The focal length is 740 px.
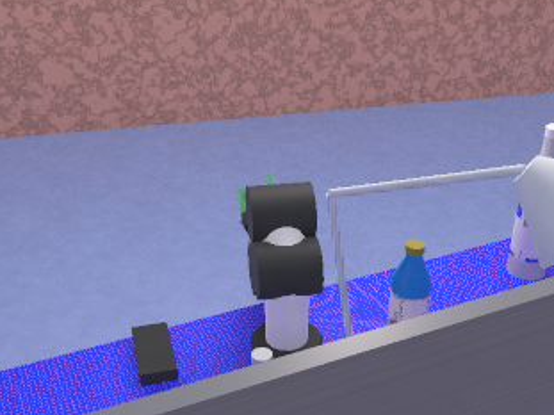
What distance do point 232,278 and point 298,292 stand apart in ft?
5.40

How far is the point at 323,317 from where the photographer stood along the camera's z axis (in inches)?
52.12

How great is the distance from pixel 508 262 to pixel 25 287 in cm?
187.3

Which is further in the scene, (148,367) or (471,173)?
(148,367)

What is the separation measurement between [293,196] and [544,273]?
0.60m

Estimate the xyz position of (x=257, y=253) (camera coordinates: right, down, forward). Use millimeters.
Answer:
(-29, 70, 1113)

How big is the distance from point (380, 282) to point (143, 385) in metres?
0.51

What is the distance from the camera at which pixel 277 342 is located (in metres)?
1.18

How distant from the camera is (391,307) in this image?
3.903 ft

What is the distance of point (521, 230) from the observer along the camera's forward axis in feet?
4.59

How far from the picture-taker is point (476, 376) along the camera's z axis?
0.59 metres

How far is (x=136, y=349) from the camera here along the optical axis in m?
1.21

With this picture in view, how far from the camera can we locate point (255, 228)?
3.693 feet

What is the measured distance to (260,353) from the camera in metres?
1.01

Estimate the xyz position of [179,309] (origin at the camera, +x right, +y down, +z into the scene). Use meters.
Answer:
(-0.342, 0.355, 2.584)
